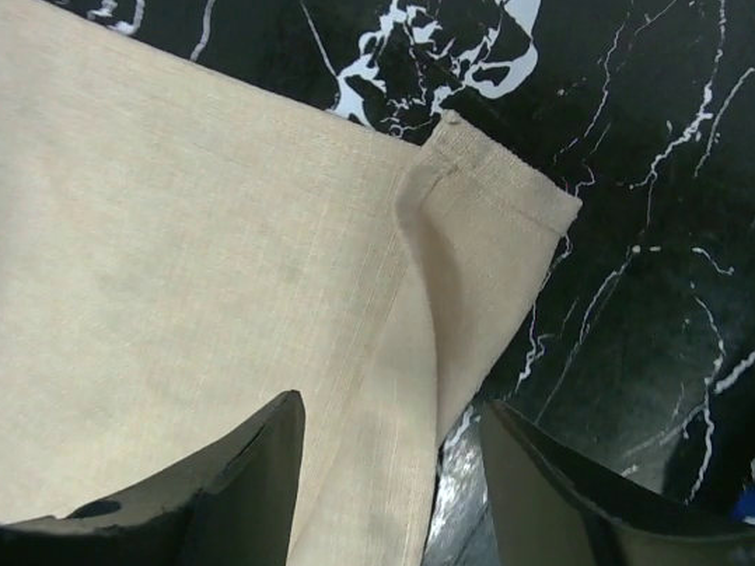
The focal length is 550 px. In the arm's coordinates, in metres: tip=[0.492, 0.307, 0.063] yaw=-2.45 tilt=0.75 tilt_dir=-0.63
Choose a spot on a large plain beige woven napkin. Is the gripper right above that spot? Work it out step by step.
Large plain beige woven napkin: at (177, 245)
Where the gripper would land: (417, 375)
Gap right in the picture ≈ -0.091 m
Gap up in the picture ≈ 0.047 m
Picture right, in the arm's axes = (cos(yaw), sin(yaw)) = (cos(-2.45), sin(-2.45)) = (-0.770, -0.638)
Picture up, in the arm's axes = (-sin(yaw), cos(yaw)) = (0.638, -0.770)
Move = gap right × picture right + gap up × picture up = -0.091 × (-0.770, -0.638) + 0.047 × (0.638, -0.770) = (0.100, 0.022) m
New position = tip + move = (0.492, 0.307) + (0.100, 0.022) = (0.592, 0.329) m
Length of the move = √(0.100² + 0.022²) = 0.102 m
Lined up (within 0.02 m)? 0.102 ≥ 0.02, so no
